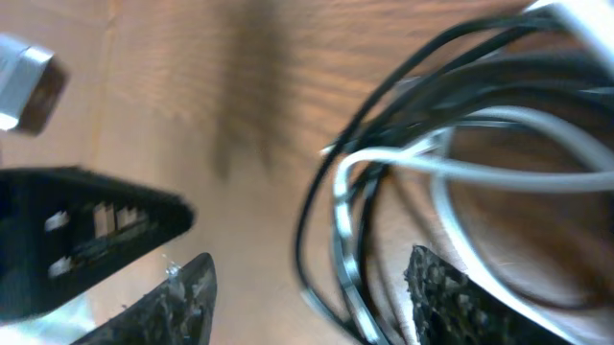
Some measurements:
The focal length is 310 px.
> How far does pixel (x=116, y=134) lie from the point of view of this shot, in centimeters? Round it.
55 centimeters.
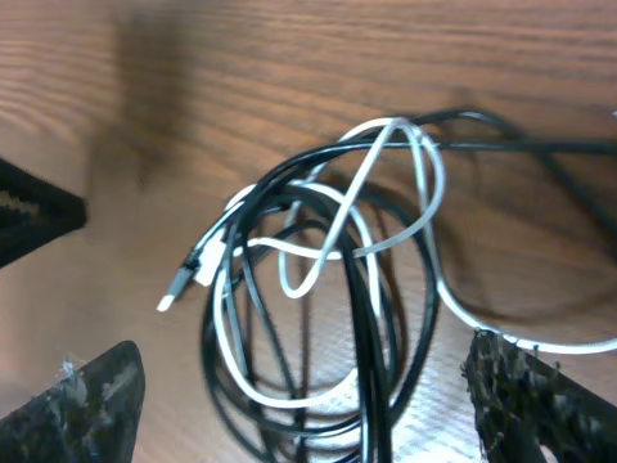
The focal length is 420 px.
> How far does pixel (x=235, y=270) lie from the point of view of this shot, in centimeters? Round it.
22 centimeters.
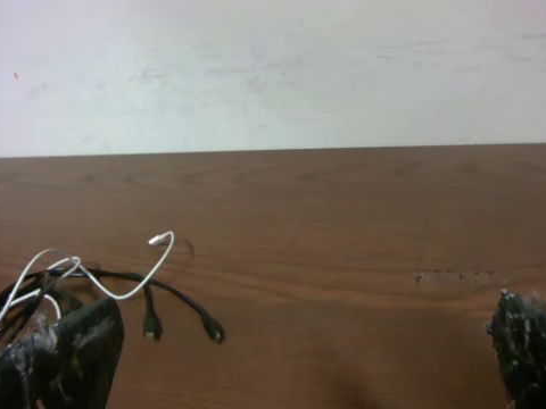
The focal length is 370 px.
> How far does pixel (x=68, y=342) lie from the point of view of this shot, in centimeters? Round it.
8 centimeters.
